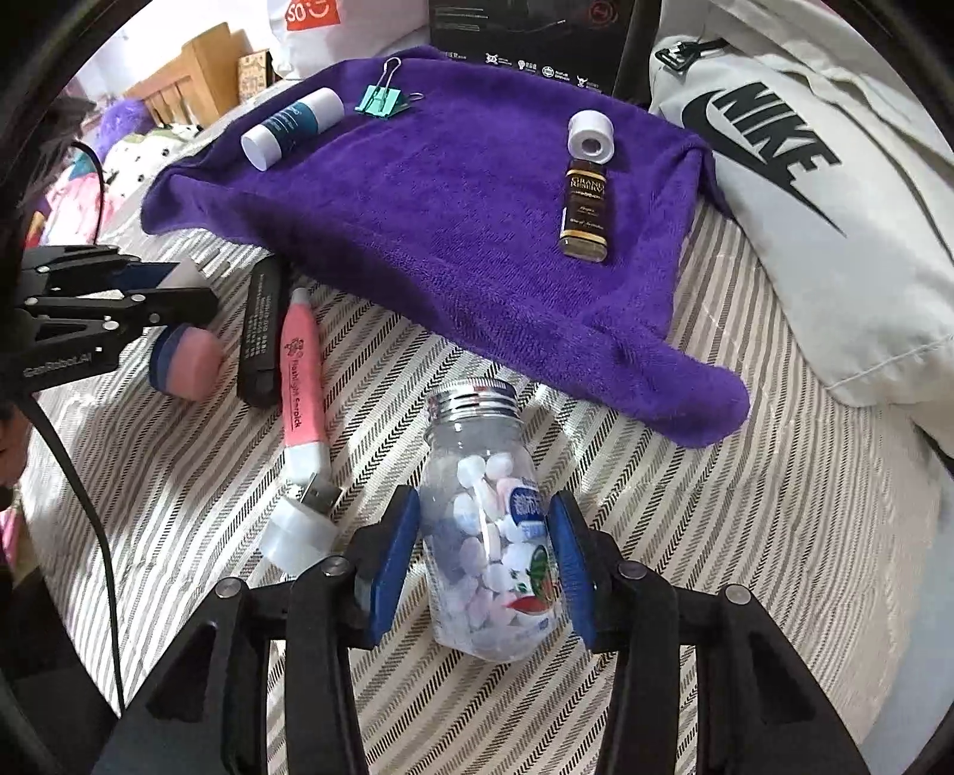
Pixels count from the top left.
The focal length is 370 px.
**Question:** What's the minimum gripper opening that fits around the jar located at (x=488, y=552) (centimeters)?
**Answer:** 3.7 cm

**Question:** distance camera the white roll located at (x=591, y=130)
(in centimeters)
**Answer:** 16.5 cm

